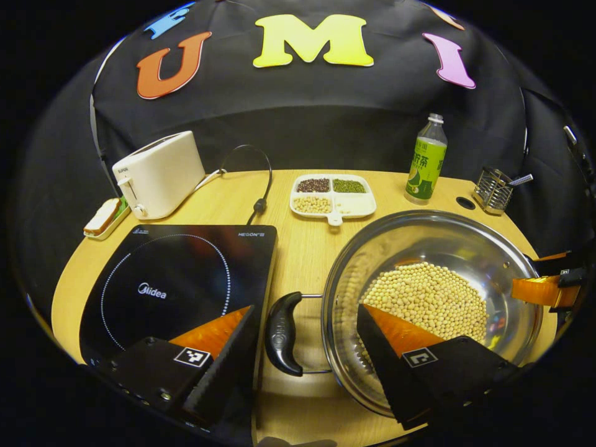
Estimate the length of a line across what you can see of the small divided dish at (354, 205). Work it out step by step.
Real span ~ 15.5 cm
Edge pixels: (289, 199), (375, 199)
Span in the image = 375 - 289 = 86 px
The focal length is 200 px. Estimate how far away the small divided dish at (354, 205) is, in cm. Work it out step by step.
Depth = focal length * real span / span in the image = 200 * 15.5 / 86 = 36.0 cm
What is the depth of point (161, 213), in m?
0.31
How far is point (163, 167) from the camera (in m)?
0.29
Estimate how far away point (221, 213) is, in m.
0.34
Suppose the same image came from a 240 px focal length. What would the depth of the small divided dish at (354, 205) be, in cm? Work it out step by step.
Depth = focal length * real span / span in the image = 240 * 15.5 / 86 = 43.3 cm
